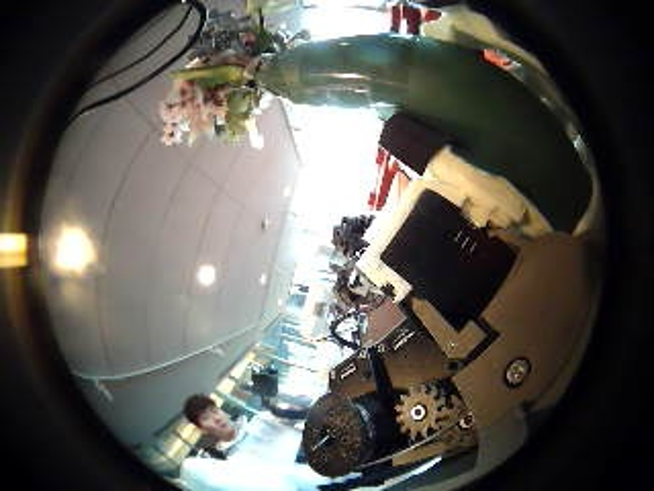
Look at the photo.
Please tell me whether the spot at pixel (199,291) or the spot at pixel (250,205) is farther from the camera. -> the spot at pixel (250,205)
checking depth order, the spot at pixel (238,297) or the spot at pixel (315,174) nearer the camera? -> the spot at pixel (238,297)
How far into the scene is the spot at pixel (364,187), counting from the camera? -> 4.51 m
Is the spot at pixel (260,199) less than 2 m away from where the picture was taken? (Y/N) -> N
